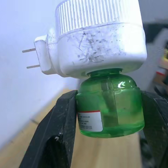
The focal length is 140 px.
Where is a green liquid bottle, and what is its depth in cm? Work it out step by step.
Pixel: (107, 104)
Opposite edges: (76, 107), (141, 99)
Span in the image = sqrt((141 - 76)**2 + (107 - 99)**2) = 65 px
Actual span ~ 3.9 cm
Depth = focal length * actual span / span in the image = 140 * 3.9 / 65 = 8.4 cm
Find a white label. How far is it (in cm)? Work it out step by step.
Pixel: (88, 121)
Opposite edges: (89, 111), (91, 131)
Span in the image = sqrt((91 - 89)**2 + (131 - 111)**2) = 20 px
Actual span ~ 1.2 cm
Depth = focal length * actual span / span in the image = 140 * 1.2 / 20 = 8.4 cm
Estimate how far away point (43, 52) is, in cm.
8.3
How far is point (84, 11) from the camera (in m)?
0.068
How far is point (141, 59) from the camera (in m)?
0.071
